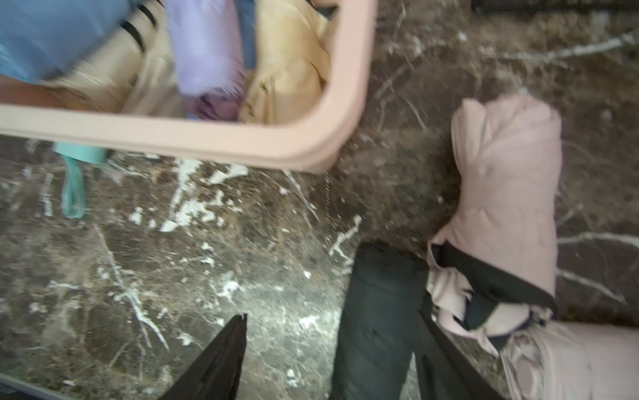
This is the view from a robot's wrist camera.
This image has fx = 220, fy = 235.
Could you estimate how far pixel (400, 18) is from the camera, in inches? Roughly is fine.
approx. 9 in
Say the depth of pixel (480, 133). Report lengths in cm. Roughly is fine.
approx. 17 cm
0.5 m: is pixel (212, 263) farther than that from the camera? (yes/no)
no
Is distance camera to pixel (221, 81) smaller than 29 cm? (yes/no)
yes
